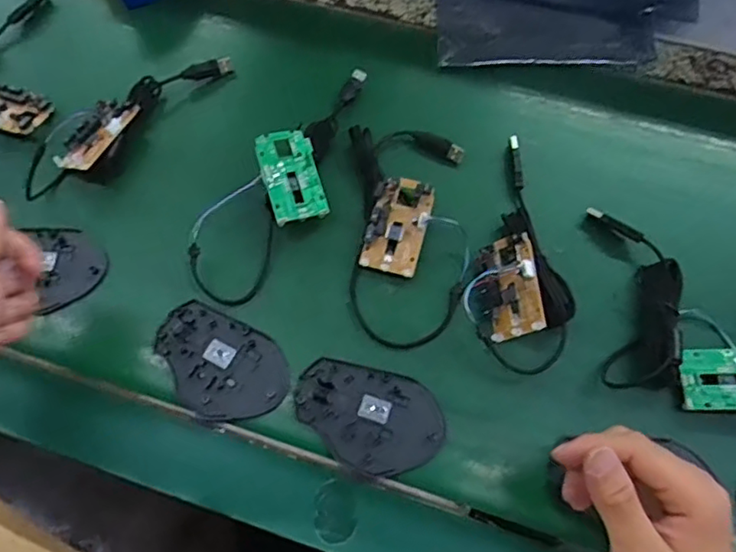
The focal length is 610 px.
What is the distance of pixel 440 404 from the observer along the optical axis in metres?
0.447

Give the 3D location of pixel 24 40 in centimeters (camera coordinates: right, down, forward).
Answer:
(-35.5, -24.3, 62.5)

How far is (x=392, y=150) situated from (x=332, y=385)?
21.9cm

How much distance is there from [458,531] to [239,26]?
510mm

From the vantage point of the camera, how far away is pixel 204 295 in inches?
19.14

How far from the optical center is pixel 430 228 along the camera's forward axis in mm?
488

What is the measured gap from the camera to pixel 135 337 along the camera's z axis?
1.558ft

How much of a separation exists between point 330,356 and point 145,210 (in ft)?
0.695

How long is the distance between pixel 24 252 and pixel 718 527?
17.40 inches

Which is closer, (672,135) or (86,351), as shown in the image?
(86,351)

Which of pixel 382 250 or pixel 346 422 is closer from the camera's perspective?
pixel 346 422

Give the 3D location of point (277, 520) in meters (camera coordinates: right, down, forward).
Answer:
(-0.062, 0.169, 0.419)

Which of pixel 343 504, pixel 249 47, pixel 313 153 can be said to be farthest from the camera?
pixel 249 47

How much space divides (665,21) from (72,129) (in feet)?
1.870

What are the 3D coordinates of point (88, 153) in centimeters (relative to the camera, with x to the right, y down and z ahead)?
(-24.2, -10.6, 52.4)

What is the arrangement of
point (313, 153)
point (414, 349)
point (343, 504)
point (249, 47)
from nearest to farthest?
point (343, 504) → point (414, 349) → point (313, 153) → point (249, 47)

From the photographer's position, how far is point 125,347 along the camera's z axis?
0.471 meters

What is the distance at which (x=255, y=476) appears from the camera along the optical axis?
0.433 meters

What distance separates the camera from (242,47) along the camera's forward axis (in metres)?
0.605

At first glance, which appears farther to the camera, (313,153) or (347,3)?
(347,3)

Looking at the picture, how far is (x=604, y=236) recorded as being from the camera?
50.0cm

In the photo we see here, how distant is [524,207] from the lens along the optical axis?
19.85 inches

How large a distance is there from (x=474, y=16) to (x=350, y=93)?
160 mm
